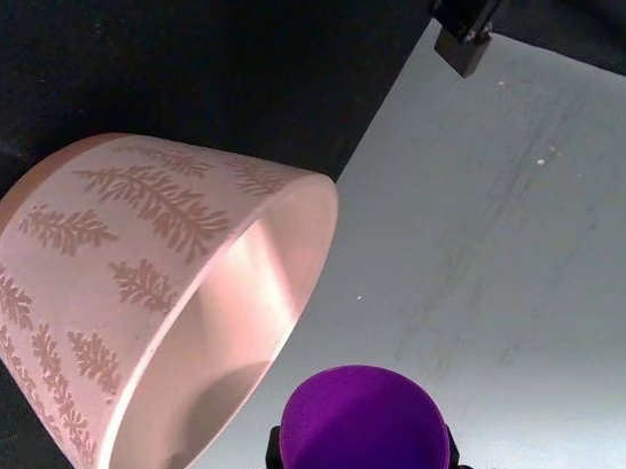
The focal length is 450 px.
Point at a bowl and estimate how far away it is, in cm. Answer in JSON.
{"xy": [135, 311], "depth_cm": 10.8}
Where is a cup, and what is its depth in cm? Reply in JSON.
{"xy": [364, 460], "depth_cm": 16.6}
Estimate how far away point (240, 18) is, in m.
0.20
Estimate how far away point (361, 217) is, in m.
0.74
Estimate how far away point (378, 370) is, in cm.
15.7
